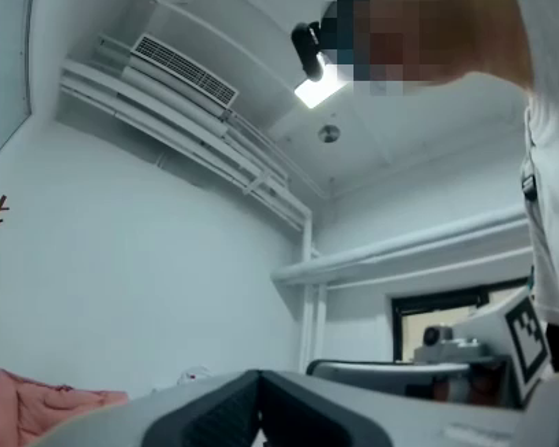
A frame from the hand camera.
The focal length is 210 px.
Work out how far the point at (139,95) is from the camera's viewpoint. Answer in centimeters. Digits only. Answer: 131.3
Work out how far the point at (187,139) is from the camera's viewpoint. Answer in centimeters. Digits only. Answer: 168.9
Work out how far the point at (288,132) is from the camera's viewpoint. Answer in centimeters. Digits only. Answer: 215.9
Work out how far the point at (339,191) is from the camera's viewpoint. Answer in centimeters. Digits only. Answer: 271.5
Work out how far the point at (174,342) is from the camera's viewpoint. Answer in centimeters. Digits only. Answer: 132.4
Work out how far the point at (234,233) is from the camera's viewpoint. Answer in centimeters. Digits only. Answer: 220.0
